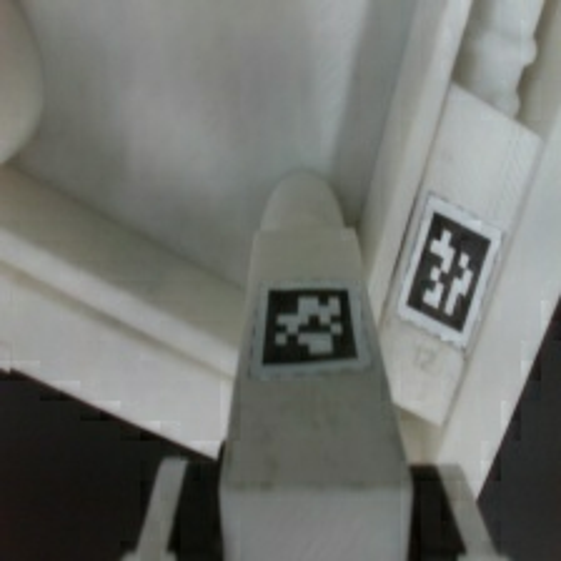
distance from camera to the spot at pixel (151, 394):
143 mm.
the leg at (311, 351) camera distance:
81 mm.
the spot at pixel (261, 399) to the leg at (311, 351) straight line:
13 mm.
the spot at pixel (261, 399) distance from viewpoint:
72 mm.
